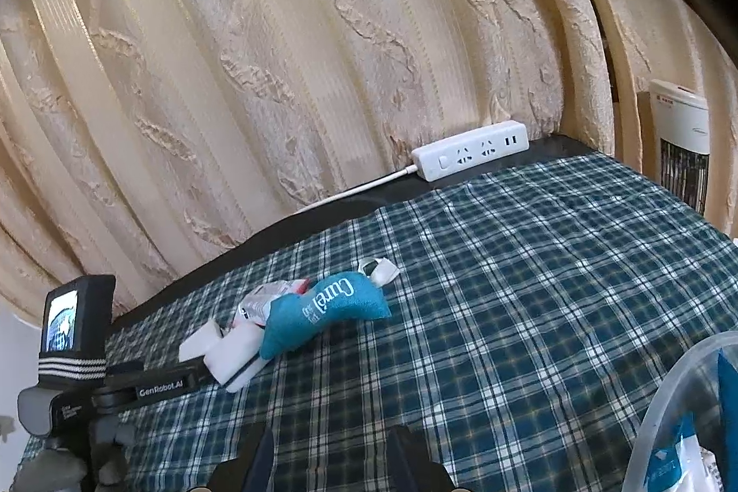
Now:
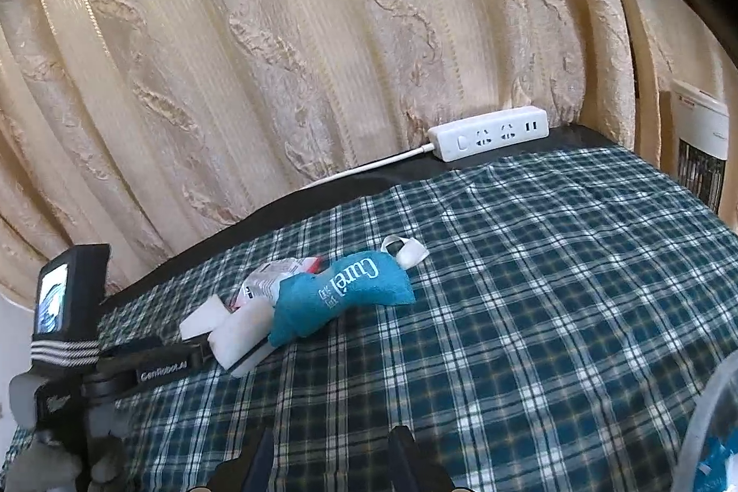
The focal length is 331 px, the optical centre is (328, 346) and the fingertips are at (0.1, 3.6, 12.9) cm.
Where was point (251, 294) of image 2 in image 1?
[247, 315]
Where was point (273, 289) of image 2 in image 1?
[265, 309]
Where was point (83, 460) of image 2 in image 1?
[87, 466]
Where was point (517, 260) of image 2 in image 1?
[487, 272]
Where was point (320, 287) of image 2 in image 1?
[304, 306]
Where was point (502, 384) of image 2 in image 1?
[465, 386]
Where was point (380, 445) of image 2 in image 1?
[356, 443]
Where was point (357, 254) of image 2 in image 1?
[338, 274]
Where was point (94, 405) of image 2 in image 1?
[101, 415]
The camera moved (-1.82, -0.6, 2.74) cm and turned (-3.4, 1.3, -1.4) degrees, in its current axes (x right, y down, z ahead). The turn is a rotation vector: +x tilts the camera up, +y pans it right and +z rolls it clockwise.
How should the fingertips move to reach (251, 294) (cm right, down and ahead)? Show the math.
Same point in image 1: (247, 315)
Lens distortion: small
With the camera's turn undone = (247, 315) rotated by (3.4, -1.3, 1.4) degrees = (239, 293)
Parallax in x = 239 − 251 = -12 px
Pixels from centre = 239 − 328 = -89 px
Depth = (focal length × move right − pixels from centre × move ahead) / parallax = (331 × (-1.82) − (-89) × 2.74) / (-12) = (-602.42 − (-243.86)) / (-12) = -358.56 / (-12) = 29.9 cm
Right of the camera ≈ -7.1 cm
Down from the camera ≈ -4.8 cm
From the fingertips = (right, down, depth) − fingertips = (-7.1, -4.8, 29.9) − (0.1, 3.6, 12.9) = (-7.2, -8.4, 17.0) cm
Between the fingers? no
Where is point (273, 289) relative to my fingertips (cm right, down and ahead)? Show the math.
Same point in image 1: (265, 309)
Lens distortion: small
With the camera's turn undone = (265, 309) rotated by (3.4, -1.3, 1.4) degrees = (258, 287)
Parallax in x = 258 − 273 = -15 px
Pixels from centre = 258 − 328 = -70 px
Depth = (focal length × move right − pixels from centre × move ahead) / parallax = (331 × (-1.82) − (-70) × 2.74) / (-15) = (-602.42 − (-191.8)) / (-15) = -410.62 / (-15) = 27.4 cm
Right of the camera = (x − centre x) × depth / focal length = (273 − 328) × 27.4 / 331 = -4.6 cm
Down from the camera = (y − centre y) × depth / focal length = (289 − 346) × 27.4 / 331 = -4.7 cm
From the fingertips = (right, down, depth) − fingertips = (-4.6, -4.7, 27.4) − (0.1, 3.6, 12.9) = (-4.7, -8.3, 14.5) cm
Between the fingers? no
